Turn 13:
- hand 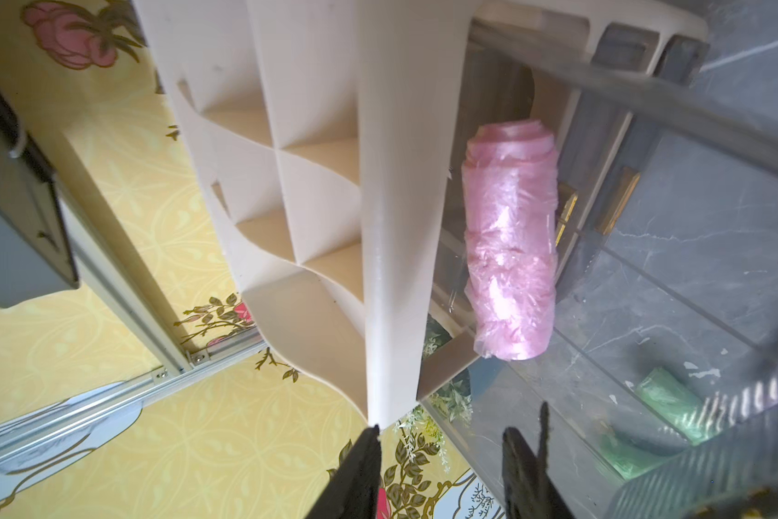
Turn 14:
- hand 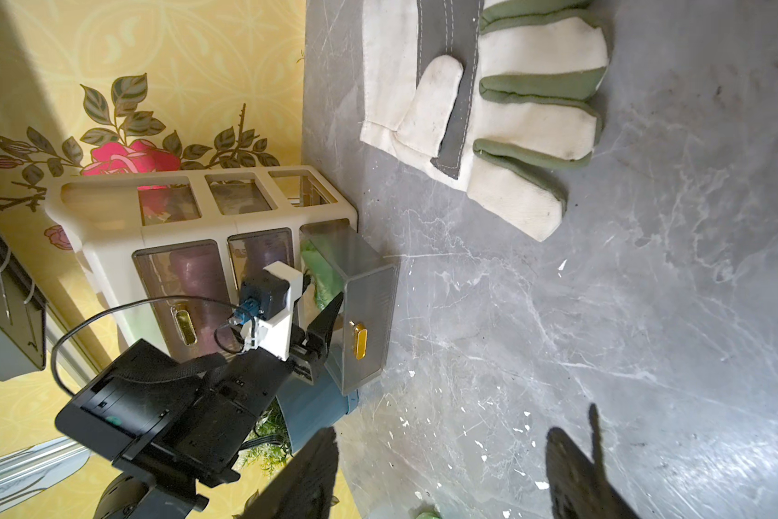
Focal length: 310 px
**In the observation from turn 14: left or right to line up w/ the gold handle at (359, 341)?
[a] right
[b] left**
b

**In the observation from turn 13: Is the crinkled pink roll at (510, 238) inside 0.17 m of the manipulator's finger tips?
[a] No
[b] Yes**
b

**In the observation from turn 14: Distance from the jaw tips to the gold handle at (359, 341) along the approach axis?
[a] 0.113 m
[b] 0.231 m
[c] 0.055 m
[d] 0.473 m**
b

